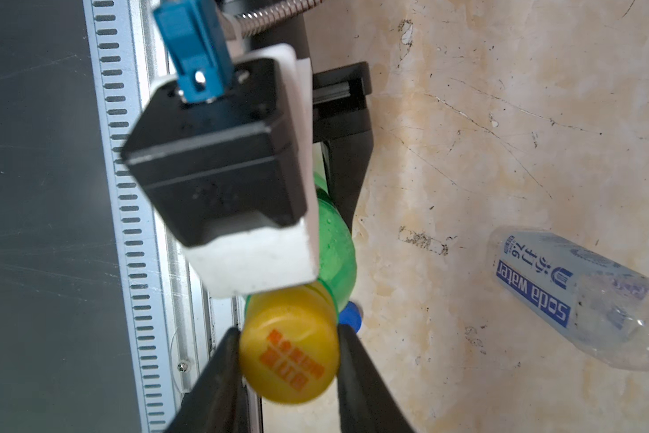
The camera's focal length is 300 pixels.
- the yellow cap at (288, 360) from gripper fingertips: 1.3 cm
